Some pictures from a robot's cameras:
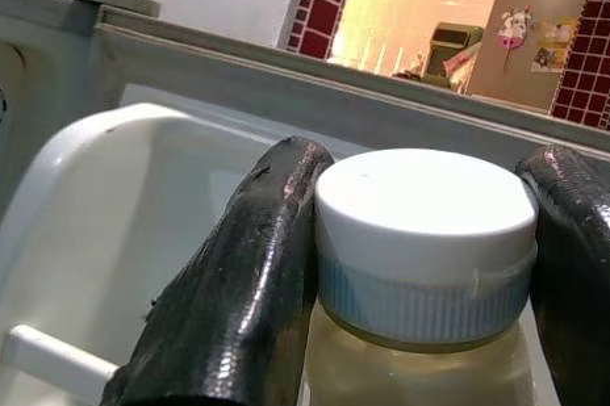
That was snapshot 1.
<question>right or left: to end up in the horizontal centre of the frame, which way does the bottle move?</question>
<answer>Left.</answer>
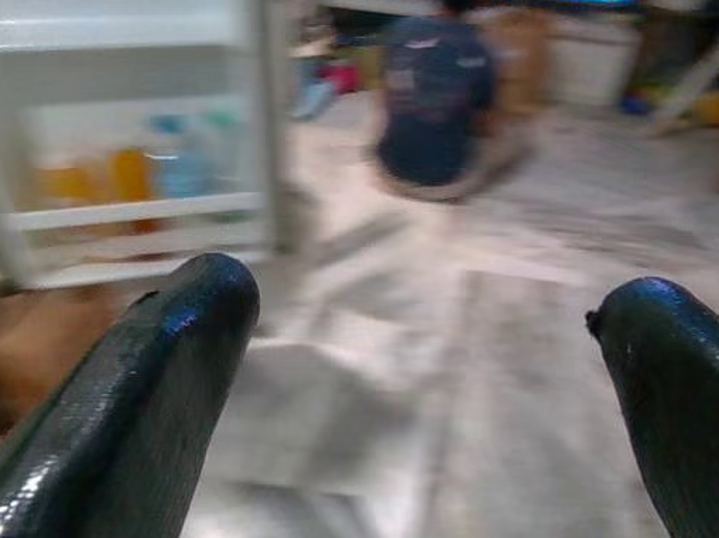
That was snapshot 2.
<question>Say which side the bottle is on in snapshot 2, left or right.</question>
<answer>Left.</answer>
